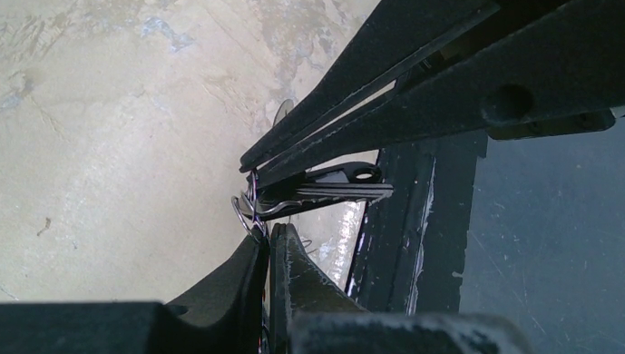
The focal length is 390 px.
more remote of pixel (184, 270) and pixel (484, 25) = Pixel (184, 270)
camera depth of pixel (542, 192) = 467 mm
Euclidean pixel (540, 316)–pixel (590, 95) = 420 mm
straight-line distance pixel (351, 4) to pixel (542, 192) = 329 mm
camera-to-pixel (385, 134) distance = 91 mm
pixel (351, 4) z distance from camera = 503 mm
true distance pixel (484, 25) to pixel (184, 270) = 320 mm
